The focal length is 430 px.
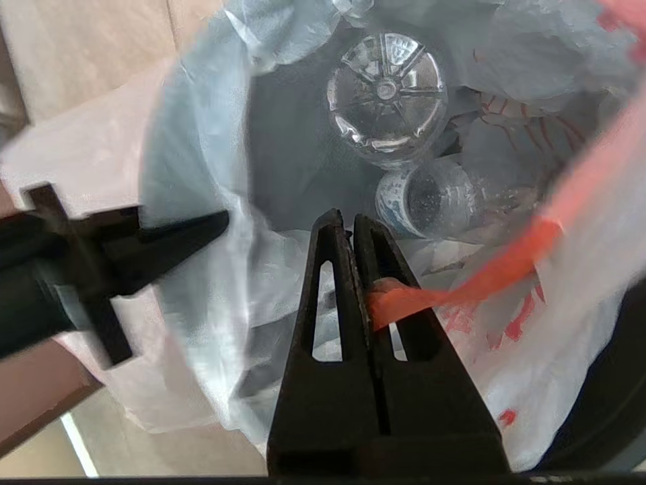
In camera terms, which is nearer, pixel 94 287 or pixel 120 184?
pixel 94 287

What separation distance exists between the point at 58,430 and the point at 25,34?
28.92 inches

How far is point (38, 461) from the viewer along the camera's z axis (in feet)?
2.729

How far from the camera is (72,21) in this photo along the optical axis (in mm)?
579

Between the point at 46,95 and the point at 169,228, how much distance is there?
549 millimetres

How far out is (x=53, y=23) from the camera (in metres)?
0.592

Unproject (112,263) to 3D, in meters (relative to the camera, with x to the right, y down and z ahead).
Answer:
(-0.105, 0.011, 0.214)

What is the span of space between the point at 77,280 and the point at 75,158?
0.297 meters

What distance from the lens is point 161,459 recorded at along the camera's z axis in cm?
76.6

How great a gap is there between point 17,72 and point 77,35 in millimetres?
124

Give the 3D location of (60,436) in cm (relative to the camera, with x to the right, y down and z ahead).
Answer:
(-53.6, 39.5, 86.9)

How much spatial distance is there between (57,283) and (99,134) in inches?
11.62

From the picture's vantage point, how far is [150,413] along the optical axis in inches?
22.91

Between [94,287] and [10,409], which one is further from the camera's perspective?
[10,409]

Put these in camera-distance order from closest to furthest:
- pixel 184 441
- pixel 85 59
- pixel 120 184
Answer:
pixel 120 184
pixel 85 59
pixel 184 441

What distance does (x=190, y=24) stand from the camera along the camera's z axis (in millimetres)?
523

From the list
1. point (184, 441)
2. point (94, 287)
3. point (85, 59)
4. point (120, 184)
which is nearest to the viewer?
point (94, 287)

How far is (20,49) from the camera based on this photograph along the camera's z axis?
621mm

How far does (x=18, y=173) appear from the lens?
458 mm

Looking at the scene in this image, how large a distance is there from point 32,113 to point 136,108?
31.8 centimetres

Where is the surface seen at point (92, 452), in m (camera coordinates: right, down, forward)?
(-0.467, 0.424, 0.864)

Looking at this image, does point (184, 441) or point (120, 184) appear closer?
point (120, 184)

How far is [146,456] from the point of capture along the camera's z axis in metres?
0.783
